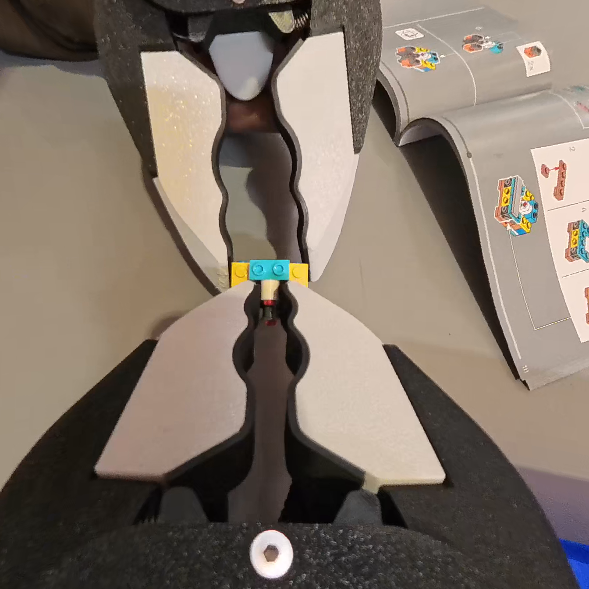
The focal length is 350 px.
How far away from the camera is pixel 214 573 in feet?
0.150

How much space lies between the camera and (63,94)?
21.7 centimetres

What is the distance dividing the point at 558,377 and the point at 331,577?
8.32 inches

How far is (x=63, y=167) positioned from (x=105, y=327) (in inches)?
4.02

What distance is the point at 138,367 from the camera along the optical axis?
83 millimetres

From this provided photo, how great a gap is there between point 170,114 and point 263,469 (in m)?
0.156

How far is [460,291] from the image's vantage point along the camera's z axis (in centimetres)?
21.5

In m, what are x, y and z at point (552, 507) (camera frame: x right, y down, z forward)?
(0.126, 0.106, 0.181)

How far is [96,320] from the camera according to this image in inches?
6.88

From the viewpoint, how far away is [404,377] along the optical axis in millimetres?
88

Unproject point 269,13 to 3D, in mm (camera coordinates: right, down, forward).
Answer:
(-10, -96, 124)

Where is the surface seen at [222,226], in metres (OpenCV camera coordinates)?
(-0.031, -0.028, 0.148)

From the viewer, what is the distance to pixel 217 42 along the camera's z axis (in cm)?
14.0

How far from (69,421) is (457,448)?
3.07 inches

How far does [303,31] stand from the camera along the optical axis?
13.5cm

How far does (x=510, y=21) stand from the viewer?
27.8cm
